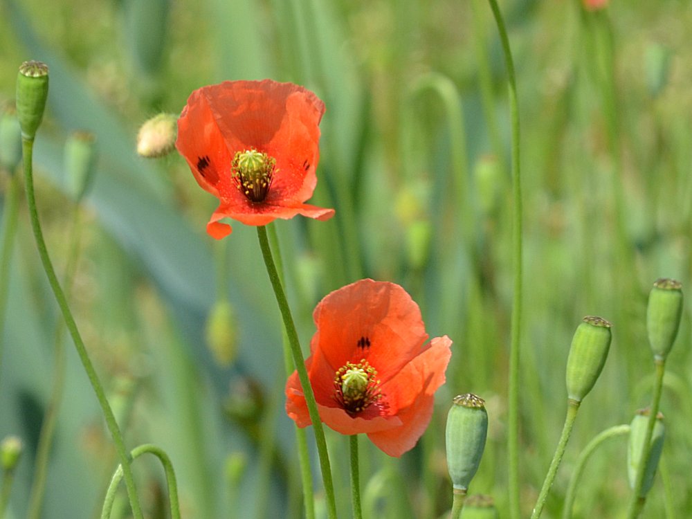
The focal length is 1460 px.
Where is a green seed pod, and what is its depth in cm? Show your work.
Pixel: (465, 438)
Edge pixels: (460, 489), (470, 393)
Size in the image = sqrt((470 - 460)**2 + (489 - 393)**2) = 97 px
Real size ~ 1.8 cm
Distance from the camera = focal length * real size / size in the image = 1460 * 1.8 / 97 = 27.1 cm
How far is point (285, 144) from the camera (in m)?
0.306
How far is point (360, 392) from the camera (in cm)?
29.8
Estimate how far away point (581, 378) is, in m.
0.288
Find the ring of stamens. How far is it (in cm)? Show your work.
Pixel: (356, 386)
Edge pixels: (351, 414), (361, 358)
Size in the image = sqrt((361 - 351)**2 + (414 - 358)**2) = 57 px
Real size ~ 1.2 cm
Distance from the camera = focal length * real size / size in the image = 1460 * 1.2 / 57 = 30.7 cm
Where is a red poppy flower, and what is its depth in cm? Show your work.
Pixel: (371, 367)
Edge pixels: (365, 279), (378, 447)
Size in the image = sqrt((378 - 365)**2 + (447 - 279)**2) = 169 px
Real size ~ 3.4 cm
Distance from the camera = focal length * real size / size in the image = 1460 * 3.4 / 169 = 29.4 cm
